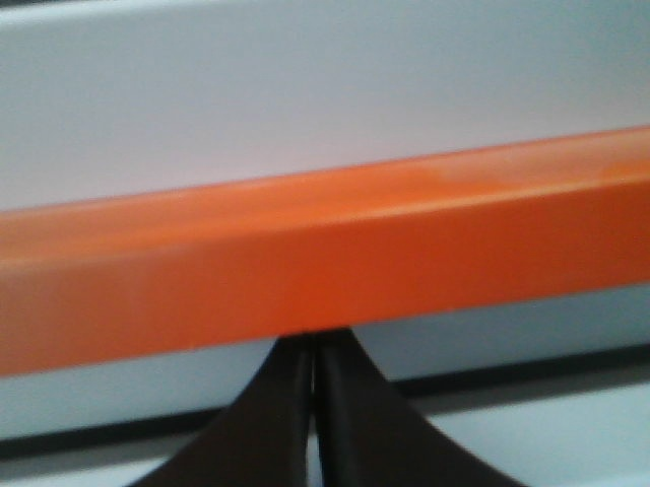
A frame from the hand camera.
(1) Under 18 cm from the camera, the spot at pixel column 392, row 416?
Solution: yes
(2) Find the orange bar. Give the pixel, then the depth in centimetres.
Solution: column 325, row 255, 9 cm
